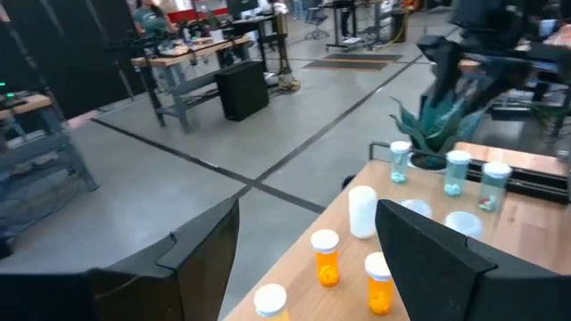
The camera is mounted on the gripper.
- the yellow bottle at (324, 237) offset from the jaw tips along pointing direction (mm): 150
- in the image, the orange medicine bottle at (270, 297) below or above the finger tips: below
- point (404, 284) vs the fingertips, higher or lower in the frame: lower
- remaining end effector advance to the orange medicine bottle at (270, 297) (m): 0.090
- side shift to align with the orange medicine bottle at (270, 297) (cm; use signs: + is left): +2.4
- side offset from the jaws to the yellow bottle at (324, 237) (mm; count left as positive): -26
